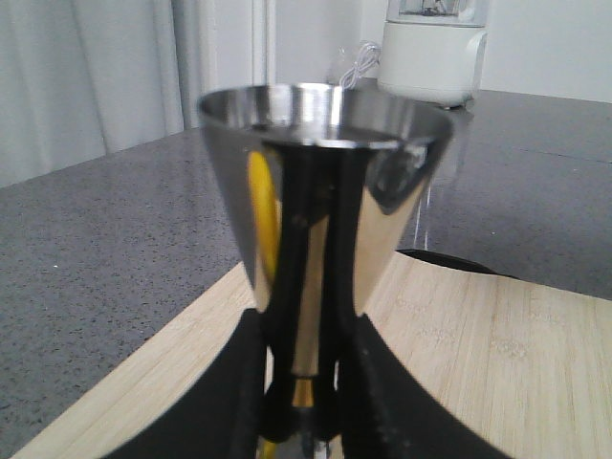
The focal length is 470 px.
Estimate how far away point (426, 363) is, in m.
0.26
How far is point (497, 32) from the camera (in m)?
1.17
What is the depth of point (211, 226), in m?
0.45
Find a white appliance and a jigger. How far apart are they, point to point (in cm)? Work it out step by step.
White appliance: pixel (434, 38), depth ~ 92.5 cm
Jigger: pixel (323, 167), depth ~ 6.7 cm
Offset in the image plane ~ 41.1 cm
Depth offset = 92.5 - 6.7 = 85.8 cm
Total distance = sqrt(offset in the image plane**2 + depth offset**2) = sqrt(41.1**2 + 85.8**2) = 95.1 cm
